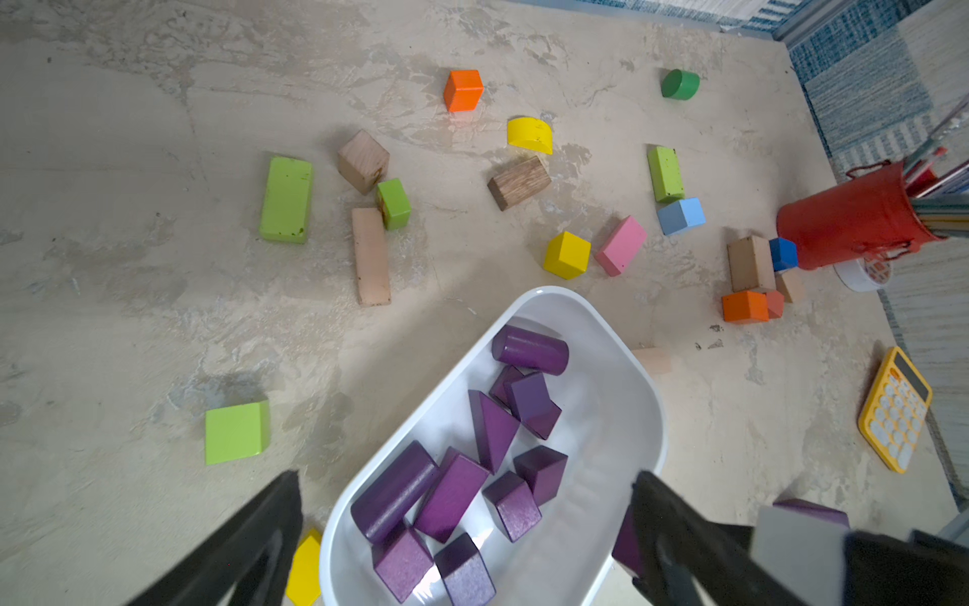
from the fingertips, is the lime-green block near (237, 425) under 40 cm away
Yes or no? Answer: yes
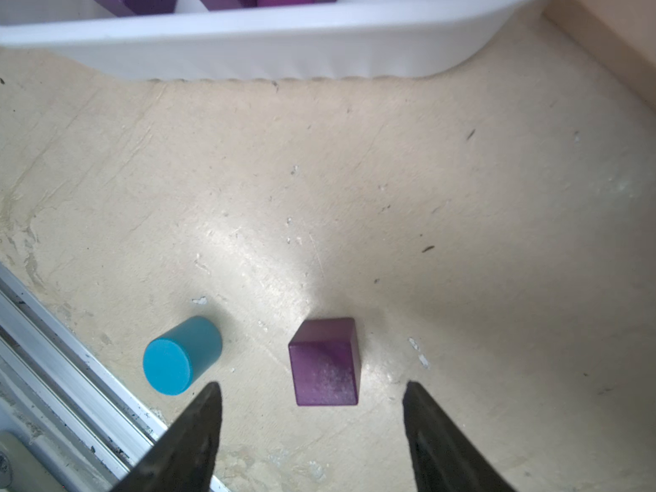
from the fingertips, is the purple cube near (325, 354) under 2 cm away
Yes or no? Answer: no
